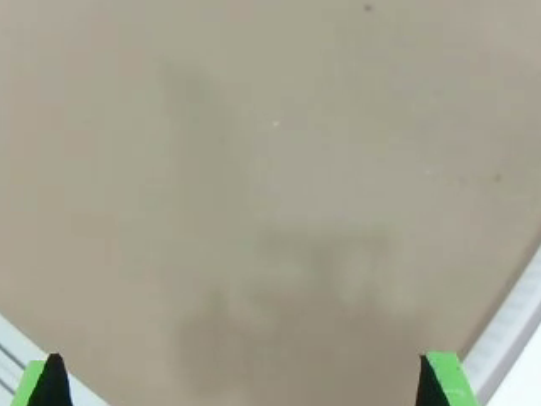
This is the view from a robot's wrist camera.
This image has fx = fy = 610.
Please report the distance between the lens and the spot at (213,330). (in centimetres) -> approx. 42 centimetres
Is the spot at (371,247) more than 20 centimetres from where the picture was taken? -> yes
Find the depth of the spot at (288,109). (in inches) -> approx. 17 inches
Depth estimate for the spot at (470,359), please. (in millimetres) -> approx. 393 millimetres
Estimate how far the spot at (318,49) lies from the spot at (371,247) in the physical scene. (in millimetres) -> approx. 145 millimetres
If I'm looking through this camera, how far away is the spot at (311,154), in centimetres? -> approx. 42 centimetres
